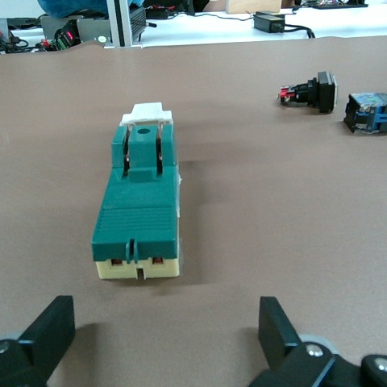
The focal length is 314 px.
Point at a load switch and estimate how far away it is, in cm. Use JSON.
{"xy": [139, 204], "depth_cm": 17.8}
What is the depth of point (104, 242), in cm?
15.7
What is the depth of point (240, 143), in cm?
30.2
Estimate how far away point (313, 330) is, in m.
0.146
